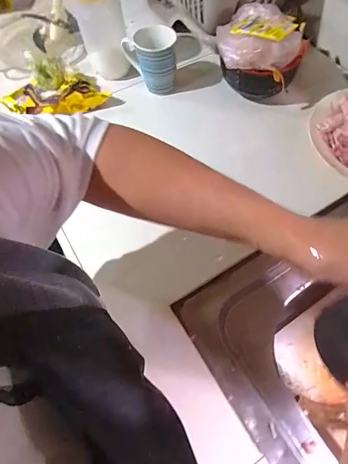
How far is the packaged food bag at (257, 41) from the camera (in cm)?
53.7
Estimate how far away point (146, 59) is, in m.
0.55
